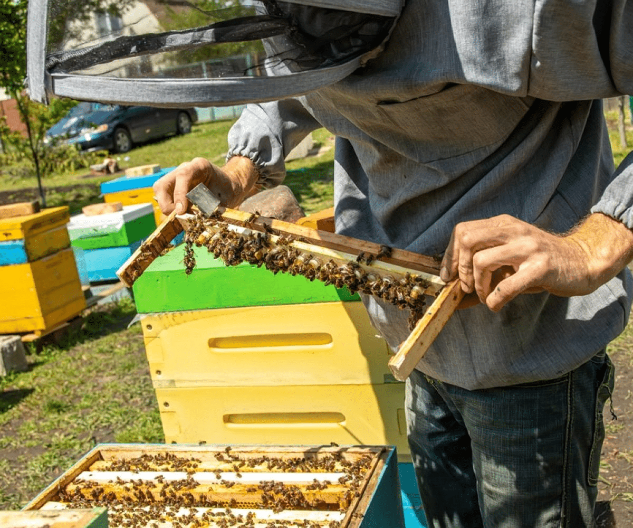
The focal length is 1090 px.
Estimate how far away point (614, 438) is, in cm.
242.2
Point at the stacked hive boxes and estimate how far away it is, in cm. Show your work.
Pixel: (265, 359)
Endpoints: (137, 309), (403, 410)
Size in the image = √((403 - 137)² + (410 - 309)²) = 285 px
True size ≈ 53.3 cm
Distance = focal length · true size / size in the image = 1090 · 53.3 / 285 = 203.8 cm
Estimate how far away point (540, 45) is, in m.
1.324
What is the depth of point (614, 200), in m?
1.376
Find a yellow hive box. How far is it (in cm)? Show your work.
Pixel: (265, 347)
Endpoints: (145, 347), (386, 347)
Size in the image = 386 - 145 = 241 px
True size ≈ 45.1 cm
Distance = focal length · true size / size in the image = 1090 · 45.1 / 241 = 204.0 cm
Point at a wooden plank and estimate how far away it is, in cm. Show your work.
Pixel: (235, 511)
Endpoints: (42, 506), (341, 516)
Size in the image = √((341 - 42)² + (516 - 506)²) = 299 px
True size ≈ 45.5 cm
Distance = focal length · true size / size in the image = 1090 · 45.5 / 299 = 165.9 cm
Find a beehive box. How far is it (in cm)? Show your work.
Pixel: (233, 484)
Endpoints: (38, 495), (397, 487)
Size in the image = √((397 - 38)² + (495 - 487)²) = 359 px
True size ≈ 57.5 cm
Distance = focal length · true size / size in the image = 1090 · 57.5 / 359 = 174.6 cm
